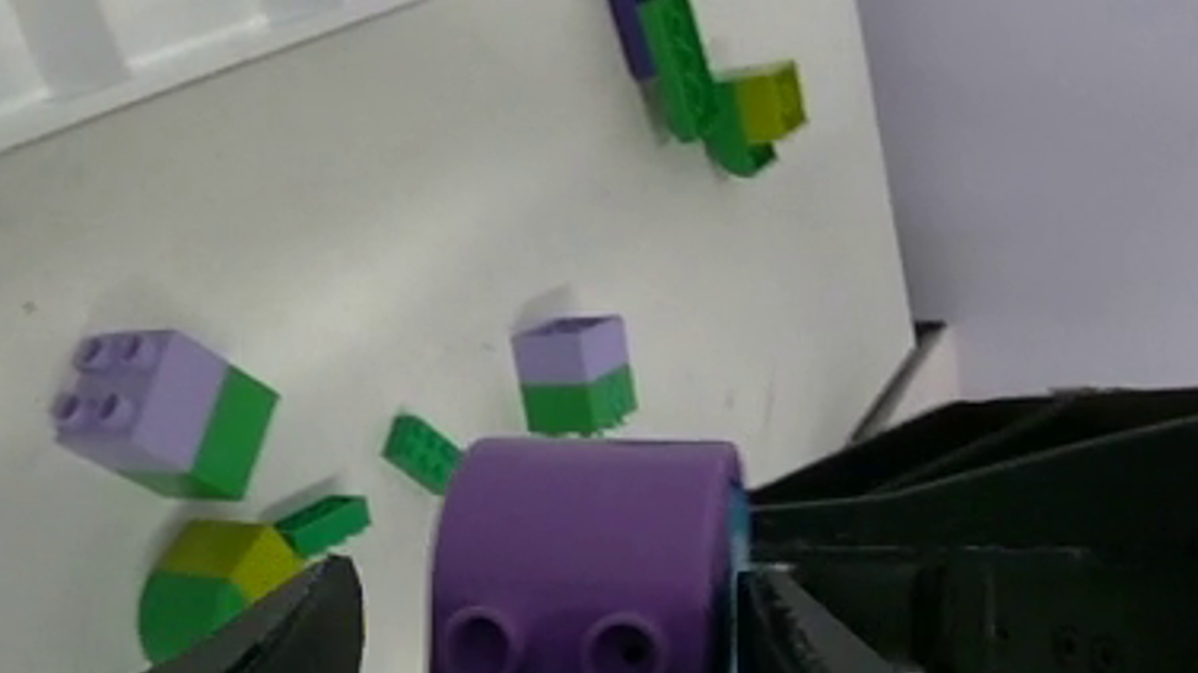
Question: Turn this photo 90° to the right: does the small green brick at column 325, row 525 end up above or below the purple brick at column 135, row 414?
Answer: Below

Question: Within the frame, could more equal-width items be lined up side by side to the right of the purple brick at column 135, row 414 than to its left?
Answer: Yes

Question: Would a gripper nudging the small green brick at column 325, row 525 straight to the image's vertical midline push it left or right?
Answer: Right

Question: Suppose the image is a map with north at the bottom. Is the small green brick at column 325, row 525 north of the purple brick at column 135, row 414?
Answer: Yes

